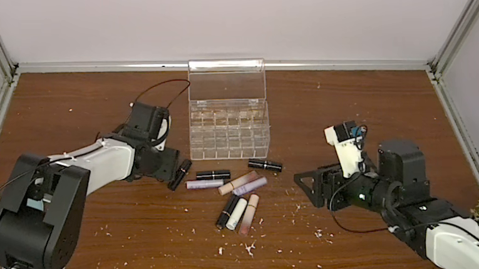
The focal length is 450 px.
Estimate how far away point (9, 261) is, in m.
0.56
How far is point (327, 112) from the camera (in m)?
1.14
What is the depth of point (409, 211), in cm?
63.0
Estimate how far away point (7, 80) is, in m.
1.27
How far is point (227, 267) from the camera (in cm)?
88.7
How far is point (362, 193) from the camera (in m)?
0.73
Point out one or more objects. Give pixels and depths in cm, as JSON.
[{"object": "black lipstick", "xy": [231, 199], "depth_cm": 97.1}, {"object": "clear acrylic lipstick organizer", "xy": [228, 109], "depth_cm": 109.3}, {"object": "lilac lip tube", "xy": [257, 183], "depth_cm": 99.4}, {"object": "pink lip gloss tube", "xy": [250, 212], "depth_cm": 94.5}, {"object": "black lipstick", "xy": [253, 162], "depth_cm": 103.5}, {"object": "peach lip gloss tube", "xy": [226, 188], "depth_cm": 98.5}]
